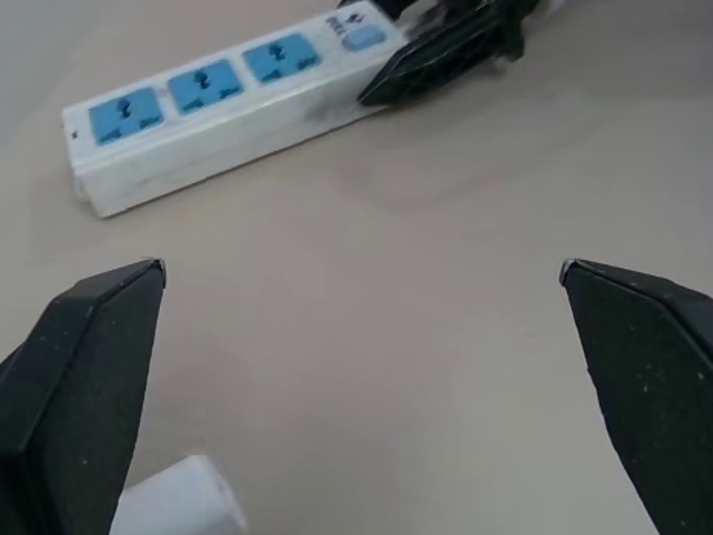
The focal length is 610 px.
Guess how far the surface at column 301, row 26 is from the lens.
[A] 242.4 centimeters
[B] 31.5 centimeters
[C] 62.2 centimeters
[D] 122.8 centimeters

B

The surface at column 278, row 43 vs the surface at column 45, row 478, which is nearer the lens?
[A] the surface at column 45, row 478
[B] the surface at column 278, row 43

A

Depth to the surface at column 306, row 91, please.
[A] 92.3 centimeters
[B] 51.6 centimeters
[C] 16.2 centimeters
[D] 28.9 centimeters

D

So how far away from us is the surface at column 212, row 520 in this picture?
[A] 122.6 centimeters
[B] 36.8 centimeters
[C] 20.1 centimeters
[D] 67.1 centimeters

C

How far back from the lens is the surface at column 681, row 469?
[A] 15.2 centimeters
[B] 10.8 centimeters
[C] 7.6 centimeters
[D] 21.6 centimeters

C

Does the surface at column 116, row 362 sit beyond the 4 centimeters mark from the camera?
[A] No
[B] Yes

B

